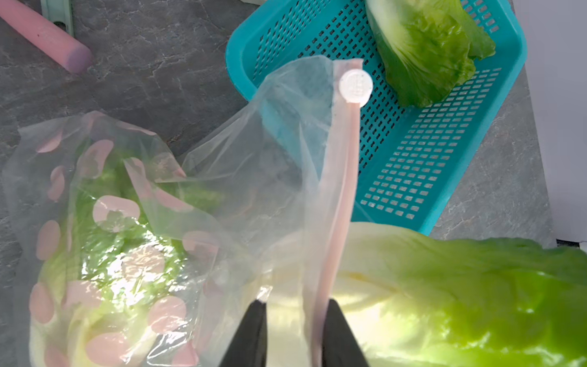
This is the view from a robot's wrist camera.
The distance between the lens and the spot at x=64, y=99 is 10.0 inches.
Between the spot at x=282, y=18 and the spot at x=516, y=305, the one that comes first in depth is the spot at x=516, y=305.
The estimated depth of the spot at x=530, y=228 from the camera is 21.8 inches.
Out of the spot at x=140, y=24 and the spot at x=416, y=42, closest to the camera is the spot at x=140, y=24.
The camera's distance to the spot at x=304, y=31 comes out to 13.0 inches.
